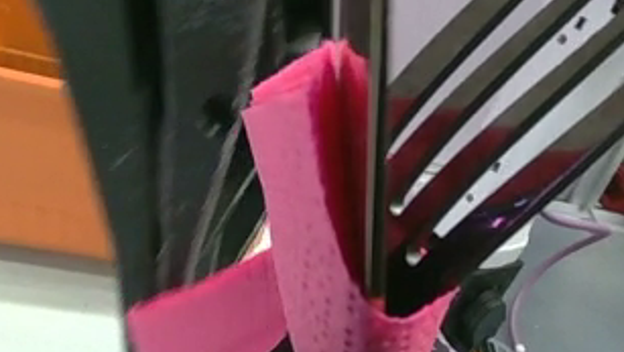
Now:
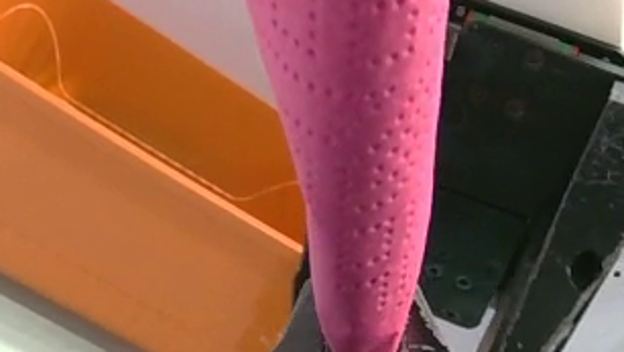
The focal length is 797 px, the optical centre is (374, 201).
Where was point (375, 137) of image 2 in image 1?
moved
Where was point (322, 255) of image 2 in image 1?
moved
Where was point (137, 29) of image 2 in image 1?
out of view
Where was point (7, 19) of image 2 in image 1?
out of view
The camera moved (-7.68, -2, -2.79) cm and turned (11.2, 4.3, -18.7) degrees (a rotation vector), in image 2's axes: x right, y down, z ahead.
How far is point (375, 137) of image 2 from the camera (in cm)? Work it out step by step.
In image 1: it moved, so can't triangulate
Depth ≈ 7.9 cm
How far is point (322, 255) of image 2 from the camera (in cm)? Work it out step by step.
In image 1: it moved, so can't triangulate
Depth ≈ 9.1 cm
